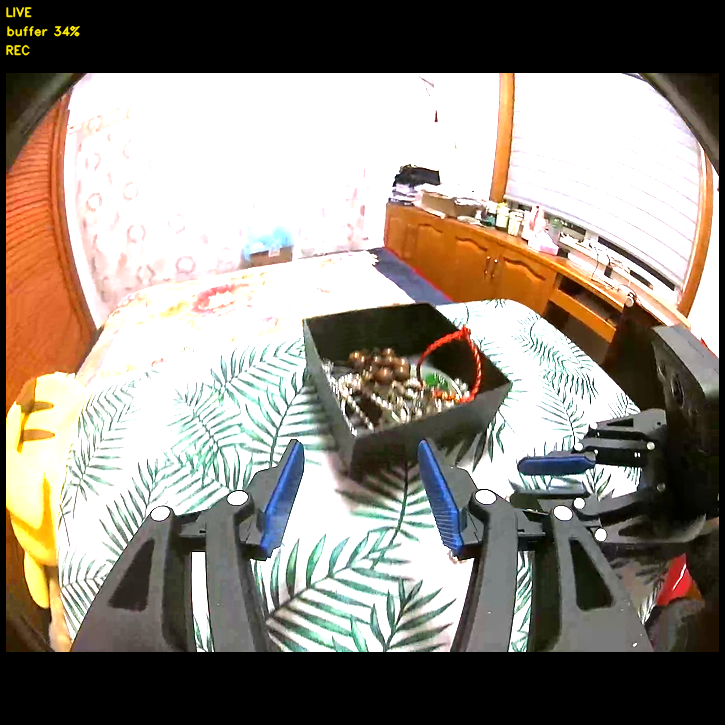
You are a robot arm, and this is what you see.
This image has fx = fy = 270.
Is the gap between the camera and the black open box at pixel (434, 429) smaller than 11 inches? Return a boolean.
True
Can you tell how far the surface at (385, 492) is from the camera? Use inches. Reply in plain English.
The image puts the surface at (385, 492) at a depth of 6.9 inches.
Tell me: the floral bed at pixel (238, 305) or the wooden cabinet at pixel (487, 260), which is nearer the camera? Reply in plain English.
Comparing the floral bed at pixel (238, 305) and the wooden cabinet at pixel (487, 260), the smaller distance from the camera belongs to the floral bed.
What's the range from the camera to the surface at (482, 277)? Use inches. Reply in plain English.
The surface at (482, 277) appears at a camera distance of 54.7 inches.
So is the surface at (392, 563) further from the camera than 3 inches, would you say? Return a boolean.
True
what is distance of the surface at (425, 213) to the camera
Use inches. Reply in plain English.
The surface at (425, 213) appears at a camera distance of 63.4 inches.
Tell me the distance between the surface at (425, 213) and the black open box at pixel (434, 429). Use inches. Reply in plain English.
The direct distance between the surface at (425, 213) and the black open box at pixel (434, 429) works out to 74.2 inches.
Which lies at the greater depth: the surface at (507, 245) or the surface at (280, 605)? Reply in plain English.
From the camera's viewpoint, the farther of the surface at (507, 245) and the surface at (280, 605) is the surface at (507, 245).
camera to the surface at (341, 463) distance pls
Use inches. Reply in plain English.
The estimated depth of the surface at (341, 463) from the camera is 7.5 inches.
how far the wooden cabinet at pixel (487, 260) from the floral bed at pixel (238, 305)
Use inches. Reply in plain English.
The segment joining the wooden cabinet at pixel (487, 260) and the floral bed at pixel (238, 305) has a length of 50.3 inches.
